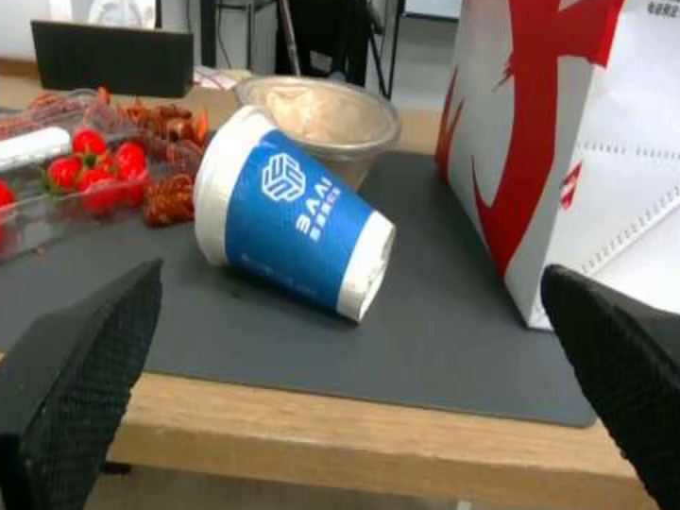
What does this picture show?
Two black gripper fingers frame a wooden table with a dark mat, where a tipped blue and white paper cup sits among a bowl, food in clear plastic packaging and a large white and red package.
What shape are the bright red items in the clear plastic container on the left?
Round
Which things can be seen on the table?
A blue and white paper cup, a round bowl, a clear container with red tomatoes, a white and red package, and a dark gray mat are on the table.
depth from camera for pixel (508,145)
approximately 13.4 inches
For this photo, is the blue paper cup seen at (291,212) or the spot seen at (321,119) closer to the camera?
the blue paper cup
